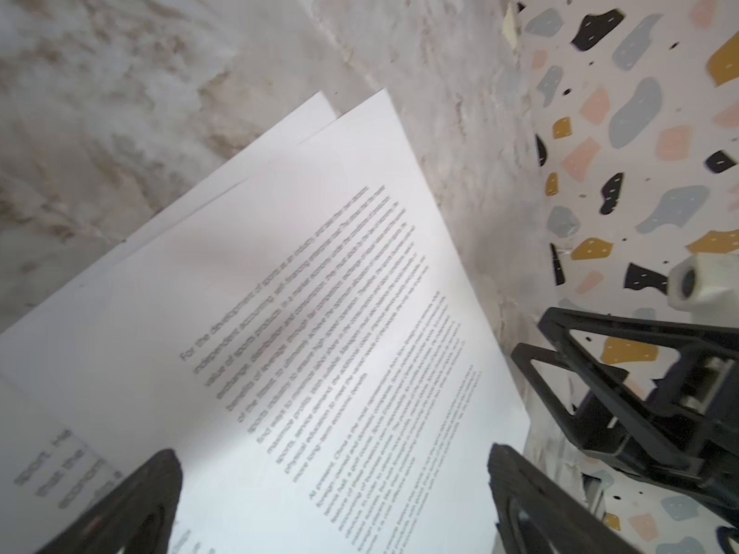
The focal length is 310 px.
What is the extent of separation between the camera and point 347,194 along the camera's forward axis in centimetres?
16.3

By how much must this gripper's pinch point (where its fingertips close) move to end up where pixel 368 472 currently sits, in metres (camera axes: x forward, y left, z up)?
(0.066, -0.011, -0.039)

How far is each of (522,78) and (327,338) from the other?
0.353m

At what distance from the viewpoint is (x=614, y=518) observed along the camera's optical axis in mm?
451

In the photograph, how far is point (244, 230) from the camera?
0.121 metres

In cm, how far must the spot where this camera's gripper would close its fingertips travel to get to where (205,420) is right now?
5.0

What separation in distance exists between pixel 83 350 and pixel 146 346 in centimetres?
1.6

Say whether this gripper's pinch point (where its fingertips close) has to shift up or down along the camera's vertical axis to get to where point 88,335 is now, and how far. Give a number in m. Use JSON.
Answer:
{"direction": "up", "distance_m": 0.039}

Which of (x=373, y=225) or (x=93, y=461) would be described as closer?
(x=93, y=461)

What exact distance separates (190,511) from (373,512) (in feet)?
0.311

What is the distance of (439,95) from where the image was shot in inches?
9.29

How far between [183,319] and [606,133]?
46.8cm

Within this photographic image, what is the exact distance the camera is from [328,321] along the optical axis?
0.483ft

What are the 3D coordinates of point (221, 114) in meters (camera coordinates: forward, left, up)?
(0.119, 0.059, 0.060)

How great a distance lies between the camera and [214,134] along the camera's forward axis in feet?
0.381

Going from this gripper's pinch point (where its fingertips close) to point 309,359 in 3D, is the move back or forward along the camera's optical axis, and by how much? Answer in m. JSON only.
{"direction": "forward", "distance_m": 0.047}

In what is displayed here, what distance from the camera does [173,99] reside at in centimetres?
10.7

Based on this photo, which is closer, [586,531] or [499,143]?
[586,531]

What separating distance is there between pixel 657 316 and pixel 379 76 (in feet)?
1.342

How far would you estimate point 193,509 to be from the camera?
0.323 ft

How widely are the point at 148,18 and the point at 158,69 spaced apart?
0.054 ft

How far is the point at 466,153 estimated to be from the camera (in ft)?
0.848

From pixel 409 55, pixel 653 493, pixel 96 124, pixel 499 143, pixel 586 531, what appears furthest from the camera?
pixel 653 493

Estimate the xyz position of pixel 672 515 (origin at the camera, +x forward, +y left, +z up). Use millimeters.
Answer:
(413, -366, -272)

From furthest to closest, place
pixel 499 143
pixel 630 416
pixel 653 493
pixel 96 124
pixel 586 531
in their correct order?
pixel 653 493
pixel 499 143
pixel 630 416
pixel 96 124
pixel 586 531

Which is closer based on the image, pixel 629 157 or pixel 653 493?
pixel 629 157

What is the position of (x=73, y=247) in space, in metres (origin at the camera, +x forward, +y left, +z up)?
(0.083, 0.088, 0.008)
